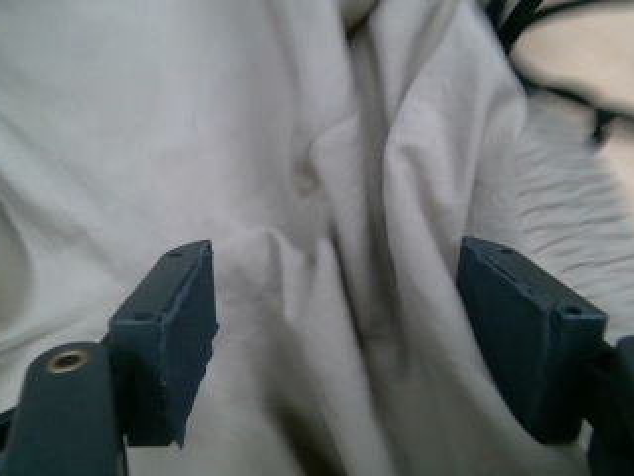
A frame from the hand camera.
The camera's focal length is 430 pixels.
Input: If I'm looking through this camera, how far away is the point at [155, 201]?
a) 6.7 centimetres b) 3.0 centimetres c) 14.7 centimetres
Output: c)
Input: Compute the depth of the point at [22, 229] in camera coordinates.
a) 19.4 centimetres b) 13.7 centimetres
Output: b)
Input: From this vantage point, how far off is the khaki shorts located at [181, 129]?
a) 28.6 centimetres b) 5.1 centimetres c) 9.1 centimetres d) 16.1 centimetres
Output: d)
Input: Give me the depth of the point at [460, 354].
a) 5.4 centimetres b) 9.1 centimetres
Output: b)
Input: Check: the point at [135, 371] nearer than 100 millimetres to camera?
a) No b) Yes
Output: b)
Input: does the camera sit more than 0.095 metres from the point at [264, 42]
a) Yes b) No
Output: a)
